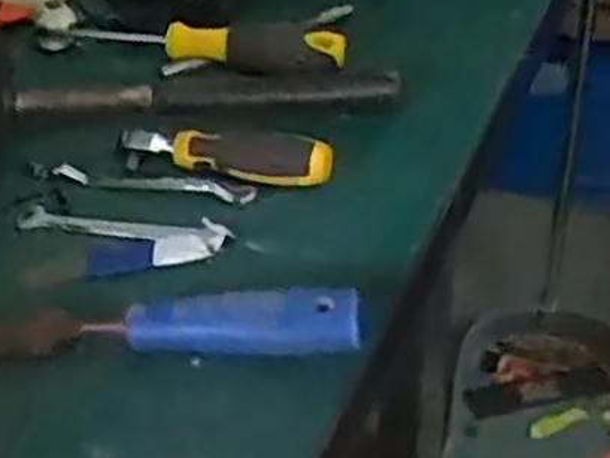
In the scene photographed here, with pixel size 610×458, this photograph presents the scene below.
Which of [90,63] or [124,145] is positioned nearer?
[124,145]

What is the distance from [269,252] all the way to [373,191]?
74mm

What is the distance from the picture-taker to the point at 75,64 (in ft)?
2.200

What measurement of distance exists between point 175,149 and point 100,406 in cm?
17.5

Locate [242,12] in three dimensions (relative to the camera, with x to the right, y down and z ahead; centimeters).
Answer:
(-4.4, -15.1, 69.7)

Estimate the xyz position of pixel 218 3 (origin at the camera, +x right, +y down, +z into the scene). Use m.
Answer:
(-0.061, -0.158, 0.699)

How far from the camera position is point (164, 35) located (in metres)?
0.640

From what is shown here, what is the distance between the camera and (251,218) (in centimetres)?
53.3

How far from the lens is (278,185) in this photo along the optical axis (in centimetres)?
54.6

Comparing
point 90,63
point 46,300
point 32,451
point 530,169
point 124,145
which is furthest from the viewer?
point 530,169

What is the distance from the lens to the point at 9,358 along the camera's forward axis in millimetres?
455

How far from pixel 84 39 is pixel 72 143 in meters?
0.119

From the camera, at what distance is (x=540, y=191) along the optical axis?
1755 mm

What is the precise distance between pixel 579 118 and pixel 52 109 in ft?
4.112

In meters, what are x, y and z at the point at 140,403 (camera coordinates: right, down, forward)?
(-0.072, 0.077, 0.439)

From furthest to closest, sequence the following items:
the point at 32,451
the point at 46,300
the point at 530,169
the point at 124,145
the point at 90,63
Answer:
the point at 530,169, the point at 90,63, the point at 124,145, the point at 46,300, the point at 32,451

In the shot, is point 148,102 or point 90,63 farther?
point 90,63

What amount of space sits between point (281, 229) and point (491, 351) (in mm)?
1058

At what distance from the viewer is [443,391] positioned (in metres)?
1.451

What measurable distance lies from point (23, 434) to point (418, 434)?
101.4cm

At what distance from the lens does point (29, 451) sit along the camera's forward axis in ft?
1.384

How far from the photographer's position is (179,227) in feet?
1.711

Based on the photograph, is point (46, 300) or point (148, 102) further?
point (148, 102)
